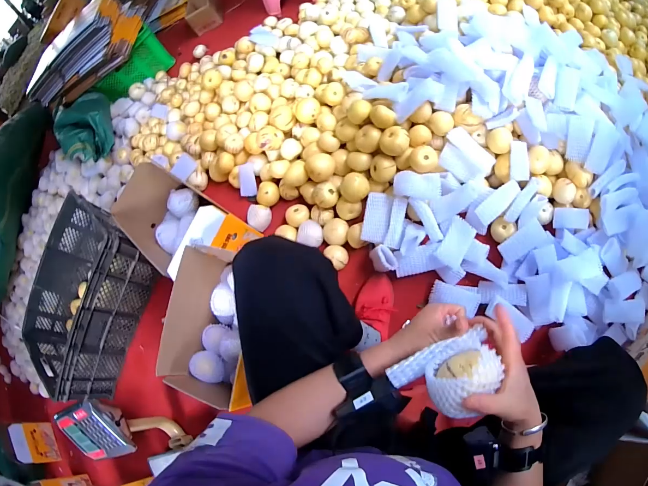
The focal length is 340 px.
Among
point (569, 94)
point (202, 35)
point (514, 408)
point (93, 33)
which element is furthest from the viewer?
point (202, 35)

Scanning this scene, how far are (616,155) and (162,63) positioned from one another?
1830mm

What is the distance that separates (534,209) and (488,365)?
54.5 centimetres

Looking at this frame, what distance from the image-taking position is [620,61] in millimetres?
607

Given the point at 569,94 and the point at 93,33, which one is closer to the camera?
the point at 569,94

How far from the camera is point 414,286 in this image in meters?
0.780

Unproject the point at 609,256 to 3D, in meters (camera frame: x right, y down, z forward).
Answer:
(0.660, 0.048, 0.574)

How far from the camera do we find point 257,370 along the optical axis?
1.508 feet

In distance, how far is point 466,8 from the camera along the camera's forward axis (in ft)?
2.394

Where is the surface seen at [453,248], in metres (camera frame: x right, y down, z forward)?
(0.285, 0.015, 0.705)

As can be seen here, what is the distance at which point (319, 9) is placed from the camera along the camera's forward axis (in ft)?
3.455

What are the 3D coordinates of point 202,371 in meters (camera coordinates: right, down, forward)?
(-0.277, 0.287, 0.674)

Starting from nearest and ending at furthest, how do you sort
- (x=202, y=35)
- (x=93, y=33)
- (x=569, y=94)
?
(x=569, y=94) → (x=93, y=33) → (x=202, y=35)

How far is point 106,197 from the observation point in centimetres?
113.6

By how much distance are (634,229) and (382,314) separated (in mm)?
657

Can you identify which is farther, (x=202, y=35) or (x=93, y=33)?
(x=202, y=35)

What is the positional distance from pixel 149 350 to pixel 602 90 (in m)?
1.538

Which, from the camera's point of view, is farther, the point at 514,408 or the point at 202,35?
the point at 202,35

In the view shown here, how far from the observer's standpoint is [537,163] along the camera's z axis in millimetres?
659

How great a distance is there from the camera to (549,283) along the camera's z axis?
2.071ft

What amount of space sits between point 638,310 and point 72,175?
6.980ft

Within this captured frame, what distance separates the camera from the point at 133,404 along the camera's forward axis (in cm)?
91.7

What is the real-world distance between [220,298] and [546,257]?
0.749 meters
